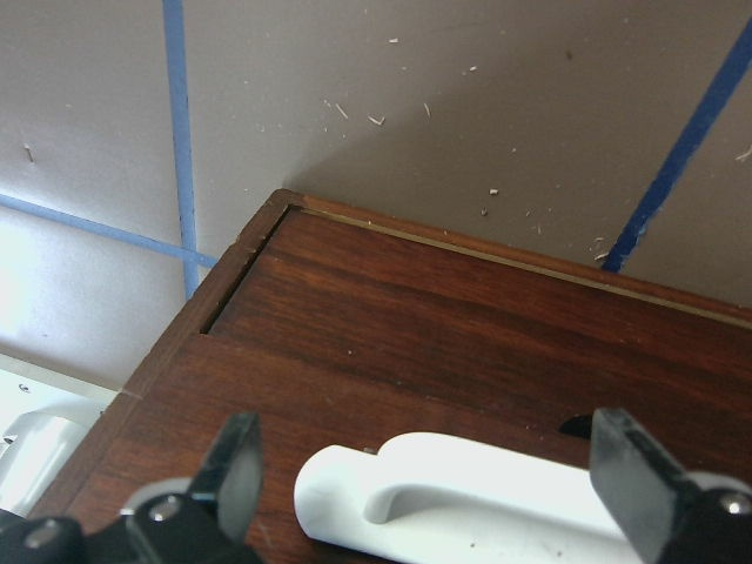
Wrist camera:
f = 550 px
What translation, sideways and vertical only, points the jaws at the white bar handle at (470,495)?
=> To center the white bar handle at (470,495) on the tool axis, the gripper moves 13 mm right and 22 mm down.
